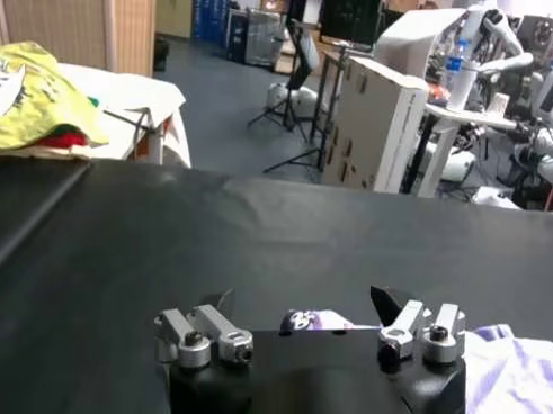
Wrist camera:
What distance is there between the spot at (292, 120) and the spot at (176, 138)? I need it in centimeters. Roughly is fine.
about 250 centimeters
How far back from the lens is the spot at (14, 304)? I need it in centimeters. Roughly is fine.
about 34 centimeters
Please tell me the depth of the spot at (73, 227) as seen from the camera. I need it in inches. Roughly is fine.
about 18 inches
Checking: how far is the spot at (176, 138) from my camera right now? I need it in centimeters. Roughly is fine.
about 118 centimeters
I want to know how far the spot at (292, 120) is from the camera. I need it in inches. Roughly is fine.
about 140 inches
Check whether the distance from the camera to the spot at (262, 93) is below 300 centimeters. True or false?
false
